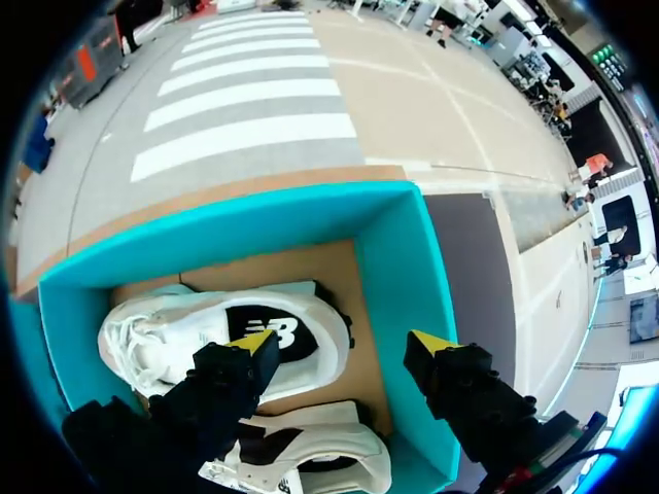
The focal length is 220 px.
How far away from the viewer does the spot at pixel (192, 226) sit?
A: 10.1 centimetres B: 1.5 centimetres C: 2.8 centimetres D: 5.3 centimetres
A
Please report the distance between the lens and the spot at pixel (459, 221).
A: 15.9 centimetres B: 134.4 centimetres C: 65.9 centimetres D: 32.3 centimetres
D
For this photo, is the spot at pixel (481, 139) or the spot at pixel (172, 285) closer to the camera?
A: the spot at pixel (172, 285) B: the spot at pixel (481, 139)
A
